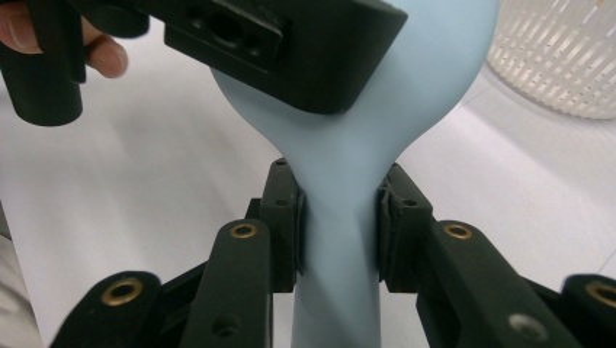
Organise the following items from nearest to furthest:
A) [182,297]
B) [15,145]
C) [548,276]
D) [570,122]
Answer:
[182,297] → [548,276] → [15,145] → [570,122]

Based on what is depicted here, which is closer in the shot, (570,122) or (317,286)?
(317,286)

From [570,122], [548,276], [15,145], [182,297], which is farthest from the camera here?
[570,122]

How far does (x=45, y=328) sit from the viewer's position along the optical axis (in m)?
0.146

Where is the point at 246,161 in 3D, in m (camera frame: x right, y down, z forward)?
(-0.038, -0.008, 0.197)

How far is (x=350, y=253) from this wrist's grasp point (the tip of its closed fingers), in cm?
3.2

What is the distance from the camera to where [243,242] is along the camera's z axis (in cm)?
6.8

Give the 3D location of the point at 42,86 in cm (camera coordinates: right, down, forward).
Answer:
(-12.1, -4.0, 14.4)

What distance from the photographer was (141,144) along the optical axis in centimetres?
20.3

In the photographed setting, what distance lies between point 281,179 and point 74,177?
0.164 metres

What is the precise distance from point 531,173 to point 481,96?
68 millimetres

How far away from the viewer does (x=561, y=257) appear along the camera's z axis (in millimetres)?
170

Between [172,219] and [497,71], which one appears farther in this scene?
[497,71]

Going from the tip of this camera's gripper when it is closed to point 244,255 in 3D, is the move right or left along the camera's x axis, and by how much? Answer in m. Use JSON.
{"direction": "left", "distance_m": 0.021}

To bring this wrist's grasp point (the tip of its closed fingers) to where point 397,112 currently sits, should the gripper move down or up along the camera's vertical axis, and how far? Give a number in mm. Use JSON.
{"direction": "up", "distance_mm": 21}

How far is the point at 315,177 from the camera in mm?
83

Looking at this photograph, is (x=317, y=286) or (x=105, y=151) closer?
(x=317, y=286)

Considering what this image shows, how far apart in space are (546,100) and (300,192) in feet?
0.739

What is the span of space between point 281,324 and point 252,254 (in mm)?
102

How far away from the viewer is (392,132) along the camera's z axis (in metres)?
0.078

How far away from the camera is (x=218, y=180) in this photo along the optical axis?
0.190m

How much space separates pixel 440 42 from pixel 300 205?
0.050m

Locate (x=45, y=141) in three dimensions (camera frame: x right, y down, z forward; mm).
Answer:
(-169, -21, 202)

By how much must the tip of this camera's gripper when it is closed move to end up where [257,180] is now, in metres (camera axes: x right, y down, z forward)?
(-0.039, -0.002, 0.078)

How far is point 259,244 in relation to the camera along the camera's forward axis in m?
0.068

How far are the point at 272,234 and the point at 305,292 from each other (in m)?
0.022

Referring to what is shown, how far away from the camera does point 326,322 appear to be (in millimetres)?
85
